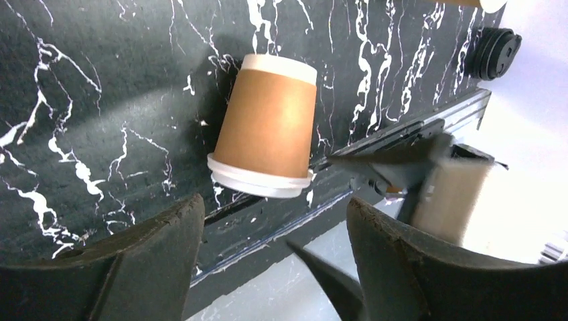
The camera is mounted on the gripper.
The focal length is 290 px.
(1) Does reaching the white round plastic lid @ 255,183 mean moving the hand left or right?
A: right
B: left
Solution: B
(2) Is the separation between the cup @ 259,158 and the tool tip below 5cm?
A: No
B: Yes
Solution: A
(3) Is the white round plastic lid @ 255,183 still farther away than 2cm along the line the tool tip is pointing?
A: Yes
B: No
Solution: A
